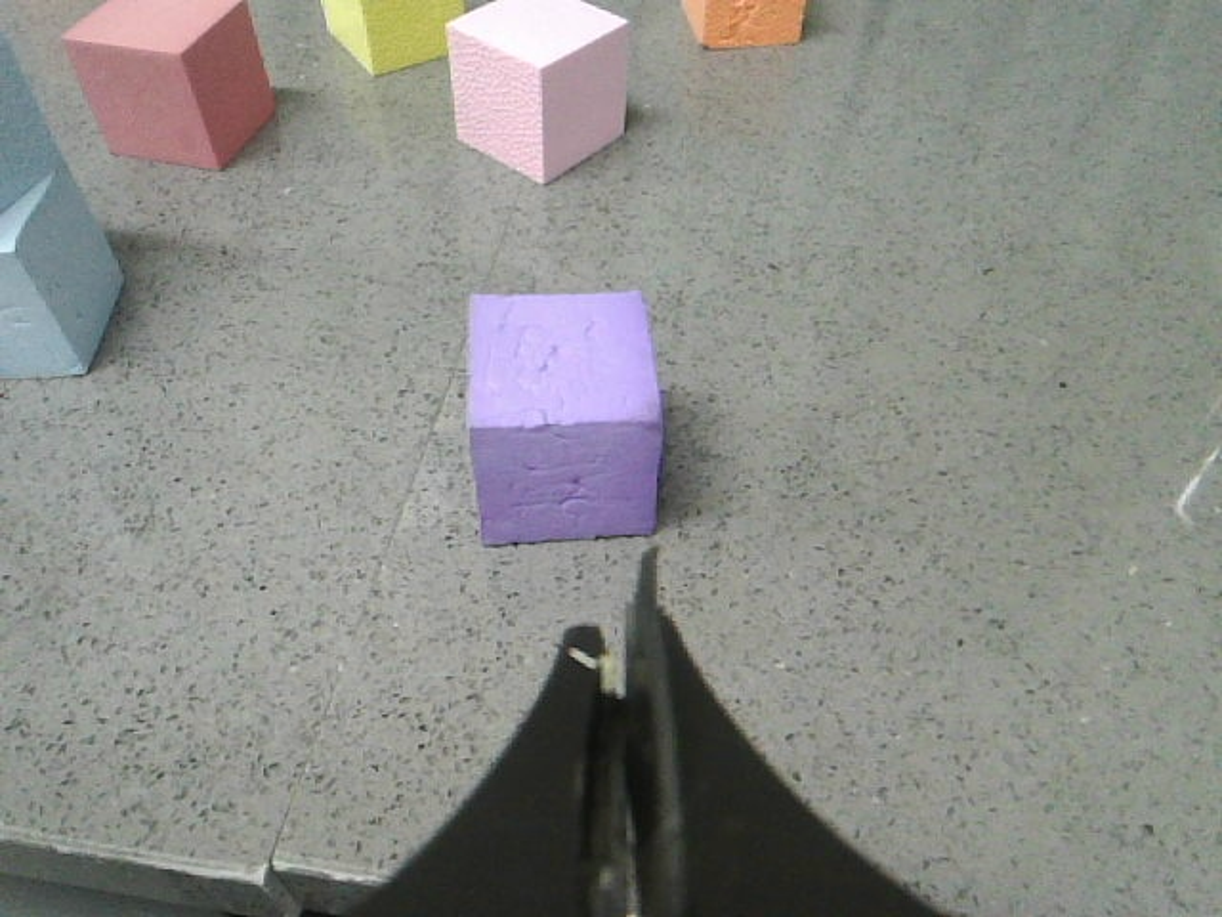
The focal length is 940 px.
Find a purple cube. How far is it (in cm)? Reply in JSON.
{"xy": [566, 400], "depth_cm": 28.1}
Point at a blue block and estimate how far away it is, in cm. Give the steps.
Location: (62, 277)
Edges: (61, 169), (61, 375)
Apparent span = 375 - 169 = 206 px
Physical span: about 7.8 cm
Distance = focal length * physical span / apparent span = 940 * 7.8 / 206 = 35.6 cm
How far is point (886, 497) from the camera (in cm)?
33.2
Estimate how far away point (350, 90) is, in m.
0.516
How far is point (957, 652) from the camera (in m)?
0.292
